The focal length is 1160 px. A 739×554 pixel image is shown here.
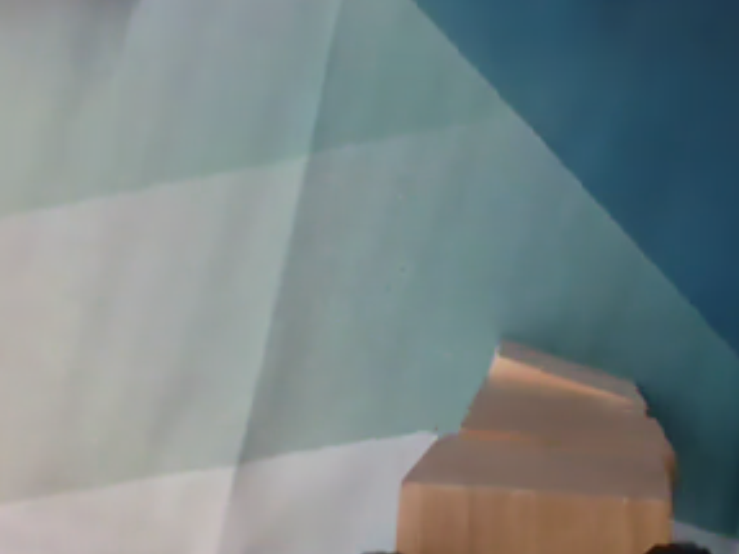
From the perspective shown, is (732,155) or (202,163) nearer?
(732,155)

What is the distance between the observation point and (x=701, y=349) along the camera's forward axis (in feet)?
1.530

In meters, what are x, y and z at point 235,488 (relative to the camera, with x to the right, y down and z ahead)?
(-0.054, 0.087, 0.497)

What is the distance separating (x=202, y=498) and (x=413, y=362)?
0.103m

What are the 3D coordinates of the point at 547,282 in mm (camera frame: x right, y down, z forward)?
(73, 2, 474)

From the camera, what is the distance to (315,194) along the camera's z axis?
48.6 centimetres

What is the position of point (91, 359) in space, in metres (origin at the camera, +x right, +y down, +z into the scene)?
(-0.112, 0.033, 0.503)

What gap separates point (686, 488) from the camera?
0.470 meters

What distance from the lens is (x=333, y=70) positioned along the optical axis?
482 mm

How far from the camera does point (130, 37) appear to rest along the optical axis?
0.493m

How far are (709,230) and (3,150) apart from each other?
0.290m

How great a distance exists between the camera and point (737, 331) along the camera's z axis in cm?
46.4

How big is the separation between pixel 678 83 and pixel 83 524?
0.998ft

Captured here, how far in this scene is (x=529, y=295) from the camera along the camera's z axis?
47.6 cm

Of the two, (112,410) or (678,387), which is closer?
(678,387)

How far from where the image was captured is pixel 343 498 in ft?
1.611

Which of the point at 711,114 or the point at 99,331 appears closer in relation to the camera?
the point at 711,114

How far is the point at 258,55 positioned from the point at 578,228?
0.487 ft

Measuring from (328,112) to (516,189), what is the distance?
8.3 cm

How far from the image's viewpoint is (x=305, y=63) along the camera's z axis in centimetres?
48.3

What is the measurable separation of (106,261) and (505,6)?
0.194 m
